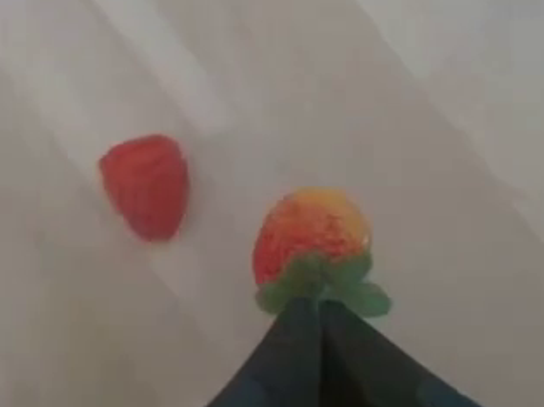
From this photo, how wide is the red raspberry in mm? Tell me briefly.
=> About 21 millimeters.
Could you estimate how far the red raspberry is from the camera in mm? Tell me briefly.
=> It's roughly 142 millimeters from the lens.
